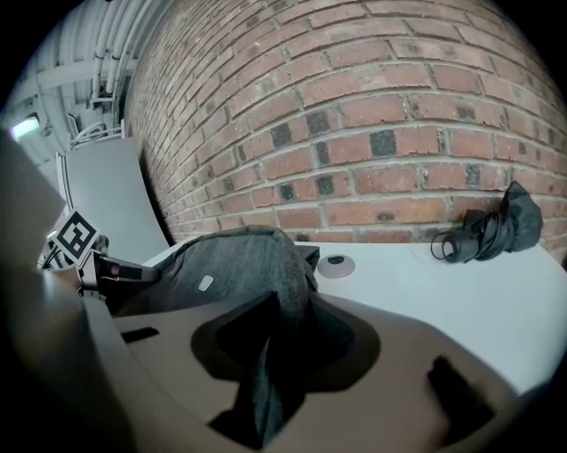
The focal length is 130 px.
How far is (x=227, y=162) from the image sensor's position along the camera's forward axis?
328 millimetres

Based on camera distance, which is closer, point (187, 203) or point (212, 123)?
point (212, 123)

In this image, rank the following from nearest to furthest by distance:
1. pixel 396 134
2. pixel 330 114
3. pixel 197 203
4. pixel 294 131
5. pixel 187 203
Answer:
1. pixel 396 134
2. pixel 330 114
3. pixel 294 131
4. pixel 197 203
5. pixel 187 203

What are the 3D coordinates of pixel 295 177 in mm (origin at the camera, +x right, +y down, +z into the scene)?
(24, -100, 263)

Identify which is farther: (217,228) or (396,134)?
(217,228)

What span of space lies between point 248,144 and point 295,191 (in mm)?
157

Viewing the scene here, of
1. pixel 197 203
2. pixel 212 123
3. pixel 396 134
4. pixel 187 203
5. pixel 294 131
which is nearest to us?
pixel 396 134

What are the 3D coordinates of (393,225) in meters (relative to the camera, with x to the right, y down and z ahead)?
(0.205, -0.002, 0.209)

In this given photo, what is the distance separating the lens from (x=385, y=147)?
6.56 inches

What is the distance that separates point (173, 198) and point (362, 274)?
0.84 m

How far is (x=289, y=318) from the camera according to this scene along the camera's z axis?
91 millimetres

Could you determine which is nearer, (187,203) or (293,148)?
(293,148)

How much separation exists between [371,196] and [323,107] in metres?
0.18

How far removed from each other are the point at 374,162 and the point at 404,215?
0.11m

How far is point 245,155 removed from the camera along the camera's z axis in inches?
11.56

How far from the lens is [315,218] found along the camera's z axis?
282 mm

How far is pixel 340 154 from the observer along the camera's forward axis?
20.6 centimetres

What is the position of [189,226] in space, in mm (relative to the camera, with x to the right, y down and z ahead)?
(-479, -2, 609)

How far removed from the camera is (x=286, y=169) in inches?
10.41

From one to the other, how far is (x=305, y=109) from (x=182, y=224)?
78.3 cm

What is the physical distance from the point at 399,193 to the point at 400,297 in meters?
0.17

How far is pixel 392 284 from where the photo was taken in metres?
0.14

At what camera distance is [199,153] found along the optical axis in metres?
0.36
